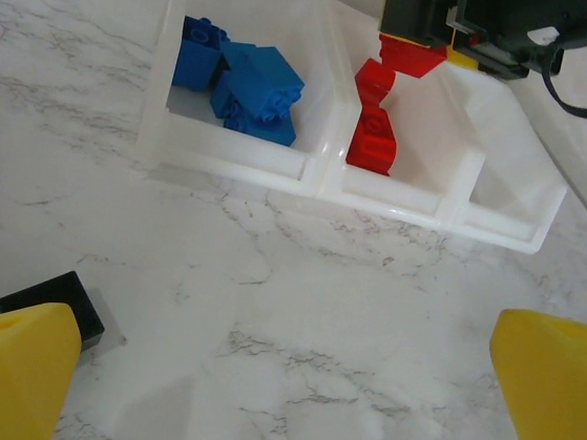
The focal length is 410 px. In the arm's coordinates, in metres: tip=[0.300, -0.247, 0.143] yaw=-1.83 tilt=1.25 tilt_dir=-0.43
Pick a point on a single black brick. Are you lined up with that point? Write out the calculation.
Single black brick: at (68, 292)
Spot straight below the gripper: (147, 427)
Offset right in the picture ≈ -0.050 m
Offset up in the picture ≈ 0.044 m
Picture right, in the arm's axes = (cos(yaw), sin(yaw)) = (cos(-1.83), sin(-1.83)) = (-0.256, -0.967)
Picture up, in the arm's axes = (-sin(yaw), cos(yaw)) = (0.967, -0.256)
Move = offset right × picture right + offset up × picture up = -0.050 × (-0.256, -0.967) + 0.044 × (0.967, -0.256) = (0.055, 0.037) m
Target = tip + move = (0.300, -0.247) + (0.055, 0.037) = (0.355, -0.210) m
Length of the move = √(0.055² + 0.037²) = 0.066 m
Lined up (within 0.02 m)? 0.066 ≥ 0.02, so no
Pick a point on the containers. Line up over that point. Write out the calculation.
Containers: at (250, 166)
Spot straight below the gripper: (147, 427)
Offset right in the picture ≈ 0.024 m
Offset up in the picture ≈ 0.144 m
Picture right, in the arm's axes = (cos(yaw), sin(yaw)) = (cos(-1.83), sin(-1.83)) = (-0.256, -0.967)
Picture up, in the arm's axes = (-sin(yaw), cos(yaw)) = (0.967, -0.256)
Move = offset right × picture right + offset up × picture up = 0.024 × (-0.256, -0.967) + 0.144 × (0.967, -0.256) = (0.133, -0.060) m
Target = tip + move = (0.300, -0.247) + (0.133, -0.060) = (0.433, -0.307) m
Length of the move = √(0.133² + (-0.060)²) = 0.146 m
Lined up before the move (within 0.02 m)? 0.146 ≥ 0.02, so no
